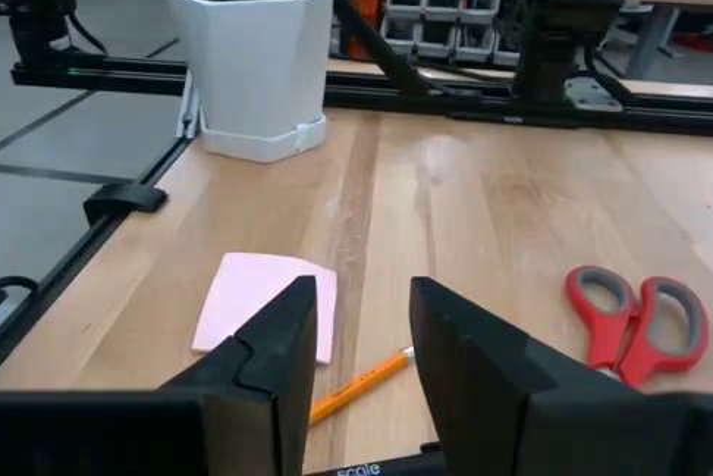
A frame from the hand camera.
Compared with the jaws, the scissors is off to the right.
Taken left-right from the claw, the orange pencil is located 1.2 in to the right.
To line the gripper up with the scissors in its own frame, it must move 4.0 in down.
To center on the red handle at <605, 323>, the arm must translate right.
The orange pencil lies ahead of the gripper tips, along the gripper axis, by 4.2 in.
